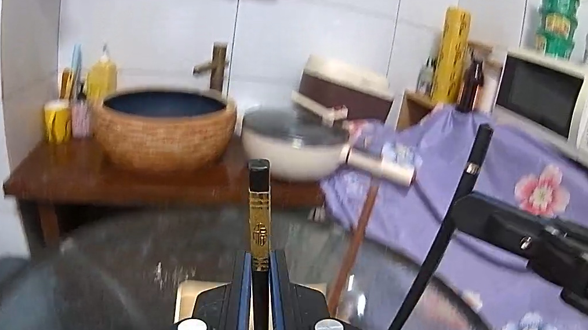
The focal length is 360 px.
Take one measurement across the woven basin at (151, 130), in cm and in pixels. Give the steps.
Actual size ≈ 34.2 cm
Edge pixels: (94, 127), (232, 134)
Apparent size = √((232 - 94)² + (134 - 127)²) = 138 px
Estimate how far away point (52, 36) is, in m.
0.924
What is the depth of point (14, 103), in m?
0.736
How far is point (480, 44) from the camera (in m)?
1.030
